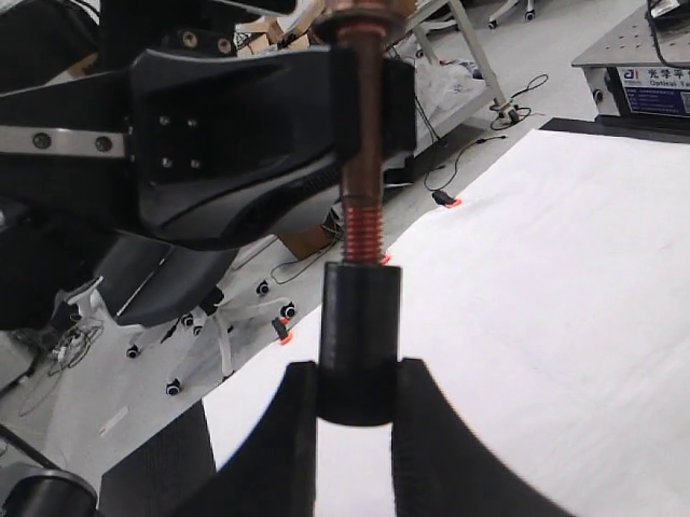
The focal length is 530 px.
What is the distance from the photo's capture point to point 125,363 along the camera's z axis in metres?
2.954

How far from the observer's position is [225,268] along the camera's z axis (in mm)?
2171

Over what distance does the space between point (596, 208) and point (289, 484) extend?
0.572 m

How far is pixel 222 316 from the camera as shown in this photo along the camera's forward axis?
2450mm

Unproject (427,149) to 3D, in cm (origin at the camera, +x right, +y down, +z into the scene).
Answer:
(43.7, -48.7, 297.1)

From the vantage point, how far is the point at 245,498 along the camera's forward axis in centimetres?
7.0

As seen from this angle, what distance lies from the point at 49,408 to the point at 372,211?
11.494 feet

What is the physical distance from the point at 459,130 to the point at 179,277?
1.703 meters

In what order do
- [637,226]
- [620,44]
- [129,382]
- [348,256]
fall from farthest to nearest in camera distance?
[129,382] → [620,44] → [637,226] → [348,256]

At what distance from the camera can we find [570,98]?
2.544 metres

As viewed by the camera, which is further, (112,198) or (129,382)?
(129,382)

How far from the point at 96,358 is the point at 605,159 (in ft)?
10.887

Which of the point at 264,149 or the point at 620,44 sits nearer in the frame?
the point at 264,149

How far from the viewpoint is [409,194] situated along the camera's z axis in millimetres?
2688

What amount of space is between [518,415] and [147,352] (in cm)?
280.8

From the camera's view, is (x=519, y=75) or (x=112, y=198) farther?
(x=519, y=75)

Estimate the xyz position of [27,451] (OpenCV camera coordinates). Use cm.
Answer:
(-142.3, 95.6, 235.9)

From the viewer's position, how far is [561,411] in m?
0.407

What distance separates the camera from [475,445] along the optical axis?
8.3 cm

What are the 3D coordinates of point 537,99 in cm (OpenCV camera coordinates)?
(96.8, -70.3, 274.6)

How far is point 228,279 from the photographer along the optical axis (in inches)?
121.85

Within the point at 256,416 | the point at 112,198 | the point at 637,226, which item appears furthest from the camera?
the point at 256,416

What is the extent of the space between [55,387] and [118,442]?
123.4 cm
